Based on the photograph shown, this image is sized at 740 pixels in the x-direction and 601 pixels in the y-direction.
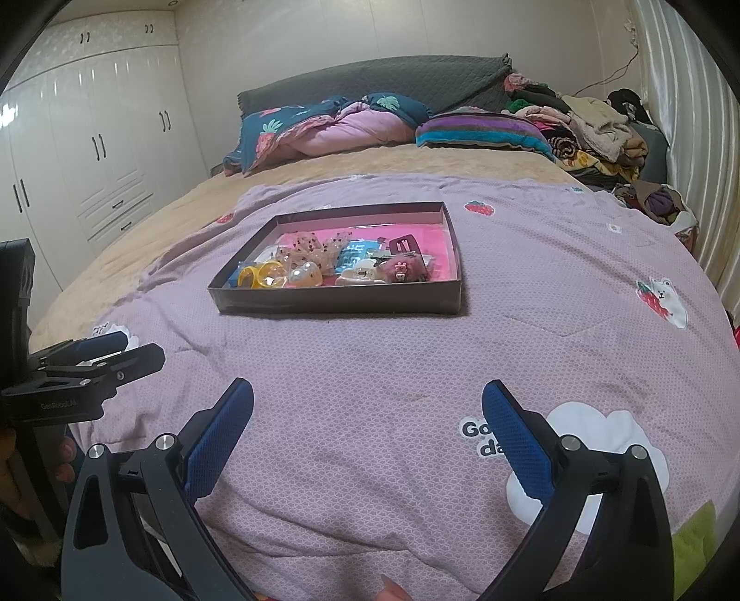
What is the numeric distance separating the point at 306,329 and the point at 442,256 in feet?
0.67

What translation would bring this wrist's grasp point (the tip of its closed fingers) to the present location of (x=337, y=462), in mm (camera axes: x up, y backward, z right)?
(-76, -50, -22)

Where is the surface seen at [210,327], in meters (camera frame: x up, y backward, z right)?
(-0.030, -0.315, -0.195)

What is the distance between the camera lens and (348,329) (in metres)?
0.28

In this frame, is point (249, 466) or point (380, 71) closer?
point (249, 466)

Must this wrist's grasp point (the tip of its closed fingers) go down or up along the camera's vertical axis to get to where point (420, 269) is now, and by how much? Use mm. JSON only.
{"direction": "up", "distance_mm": 71}

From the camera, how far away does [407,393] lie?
0.716 feet

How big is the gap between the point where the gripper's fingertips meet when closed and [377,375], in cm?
11.0

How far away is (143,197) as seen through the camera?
1.75 metres

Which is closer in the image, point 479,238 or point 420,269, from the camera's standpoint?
point 420,269

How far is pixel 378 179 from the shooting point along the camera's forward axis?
680 millimetres

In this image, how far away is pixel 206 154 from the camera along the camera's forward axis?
2302mm

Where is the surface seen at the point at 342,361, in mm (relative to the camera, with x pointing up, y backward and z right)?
(-52, -252, -23)

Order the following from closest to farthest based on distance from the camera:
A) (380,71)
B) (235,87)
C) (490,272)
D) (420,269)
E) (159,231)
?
(420,269) → (490,272) → (159,231) → (380,71) → (235,87)

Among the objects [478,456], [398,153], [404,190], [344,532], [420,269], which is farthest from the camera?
[398,153]

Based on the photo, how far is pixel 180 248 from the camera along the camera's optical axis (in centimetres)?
50.0

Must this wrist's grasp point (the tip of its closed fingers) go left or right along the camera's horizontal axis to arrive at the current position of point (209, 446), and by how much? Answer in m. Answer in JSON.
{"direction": "left", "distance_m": 0.050}

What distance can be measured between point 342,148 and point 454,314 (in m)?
1.25

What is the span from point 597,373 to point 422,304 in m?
0.19

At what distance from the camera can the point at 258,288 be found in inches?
12.01

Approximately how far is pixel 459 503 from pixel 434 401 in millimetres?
84

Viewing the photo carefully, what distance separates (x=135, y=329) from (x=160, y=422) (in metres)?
0.23

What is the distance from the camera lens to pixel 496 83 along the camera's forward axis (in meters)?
1.40

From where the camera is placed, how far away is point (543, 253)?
338 mm

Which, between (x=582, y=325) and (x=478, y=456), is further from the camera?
(x=582, y=325)

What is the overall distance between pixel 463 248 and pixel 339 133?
1131 mm

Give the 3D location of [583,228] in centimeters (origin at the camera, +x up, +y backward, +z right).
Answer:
(13.2, -38.0, 37.9)
